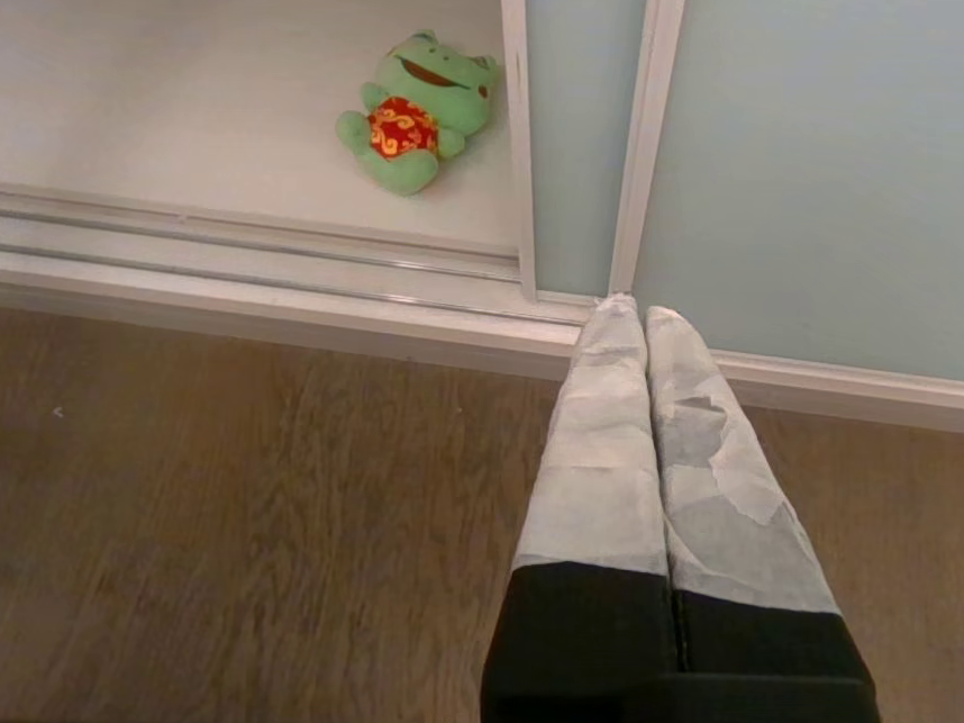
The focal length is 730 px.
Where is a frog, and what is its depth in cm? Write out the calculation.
Pixel: (429, 88)
Edge pixels: (366, 172), (464, 53)
Apparent size = sqrt((464 - 366)**2 + (172 - 53)**2) = 154 px
True size ~ 16.1 cm
Depth = focal length * true size / apparent size = 730 * 16.1 / 154 = 76.3 cm
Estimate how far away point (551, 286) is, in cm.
69.4
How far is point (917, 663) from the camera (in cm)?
66.1
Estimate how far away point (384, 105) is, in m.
0.726
